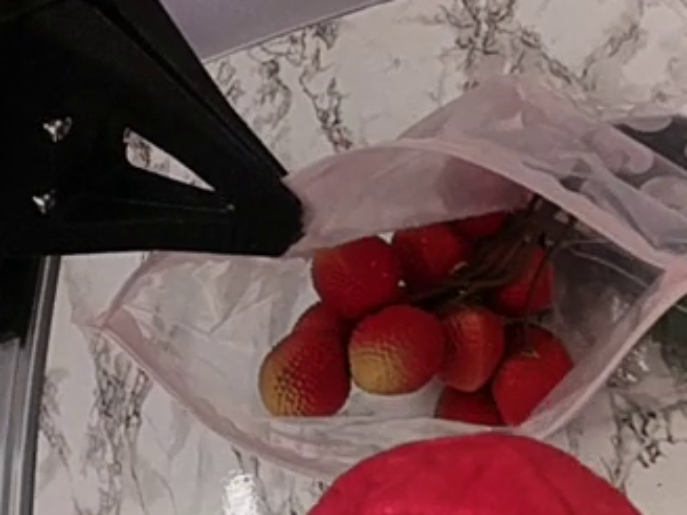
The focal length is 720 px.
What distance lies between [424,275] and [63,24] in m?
0.184

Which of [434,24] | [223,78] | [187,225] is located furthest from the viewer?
[223,78]

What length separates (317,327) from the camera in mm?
284

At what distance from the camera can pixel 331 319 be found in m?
0.287

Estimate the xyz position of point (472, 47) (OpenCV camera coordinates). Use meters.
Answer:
(0.093, -0.158, 0.520)

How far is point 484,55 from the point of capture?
0.511 metres

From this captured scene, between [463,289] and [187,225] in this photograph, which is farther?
[463,289]

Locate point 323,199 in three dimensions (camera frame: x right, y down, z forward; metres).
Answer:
(-0.005, -0.014, 0.177)

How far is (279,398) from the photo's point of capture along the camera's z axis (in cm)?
27.1

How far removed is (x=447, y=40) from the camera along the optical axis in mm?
533

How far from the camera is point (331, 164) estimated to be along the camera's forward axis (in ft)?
0.572

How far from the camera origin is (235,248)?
0.582ft

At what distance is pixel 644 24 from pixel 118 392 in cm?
44.5

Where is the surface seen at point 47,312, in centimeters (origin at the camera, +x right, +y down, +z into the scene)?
(-22.0, 3.7, 50.4)

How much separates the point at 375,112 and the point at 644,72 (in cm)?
18.9

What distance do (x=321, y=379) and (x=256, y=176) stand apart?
0.413 feet

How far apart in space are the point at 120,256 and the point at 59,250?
0.342 m

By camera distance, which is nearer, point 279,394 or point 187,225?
point 187,225

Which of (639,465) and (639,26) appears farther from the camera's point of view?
(639,26)

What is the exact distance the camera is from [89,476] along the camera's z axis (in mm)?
410

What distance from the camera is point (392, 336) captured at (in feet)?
0.895

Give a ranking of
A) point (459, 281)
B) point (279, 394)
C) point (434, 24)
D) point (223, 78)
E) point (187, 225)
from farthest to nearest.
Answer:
point (223, 78)
point (434, 24)
point (459, 281)
point (279, 394)
point (187, 225)

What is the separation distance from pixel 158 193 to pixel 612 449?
0.244 m
